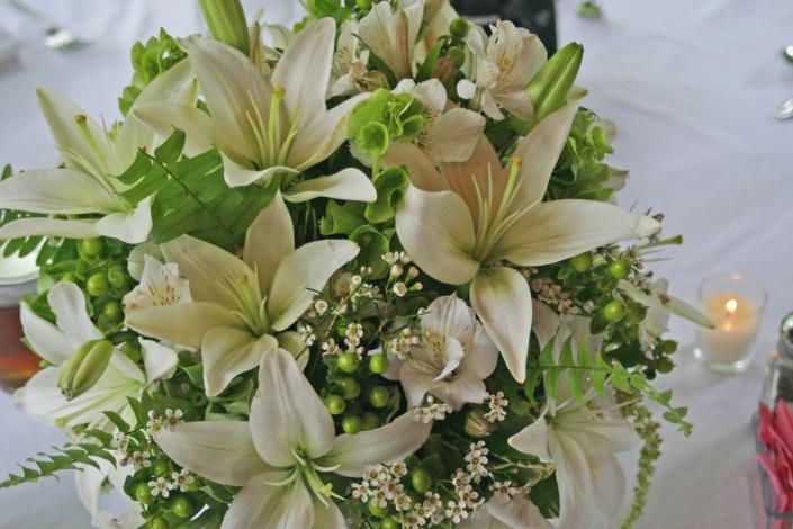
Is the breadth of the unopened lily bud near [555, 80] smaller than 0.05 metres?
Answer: yep
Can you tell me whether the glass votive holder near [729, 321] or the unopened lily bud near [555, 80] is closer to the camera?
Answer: unopened lily bud
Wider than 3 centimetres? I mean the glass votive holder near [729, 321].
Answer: yep
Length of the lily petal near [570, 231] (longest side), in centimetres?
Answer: 8.6
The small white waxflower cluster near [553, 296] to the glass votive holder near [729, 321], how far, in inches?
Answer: 15.6
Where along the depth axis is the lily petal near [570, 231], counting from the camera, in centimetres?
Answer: 80.9
